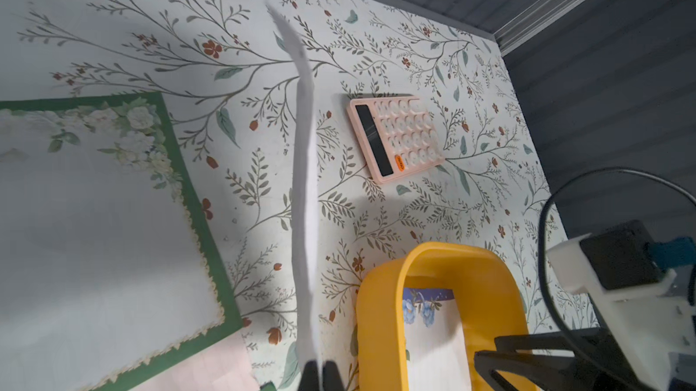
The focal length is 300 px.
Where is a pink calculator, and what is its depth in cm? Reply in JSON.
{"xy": [395, 137], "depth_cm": 31.9}
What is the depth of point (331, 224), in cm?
26.7
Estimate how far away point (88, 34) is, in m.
0.199
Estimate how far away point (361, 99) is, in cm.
30.5
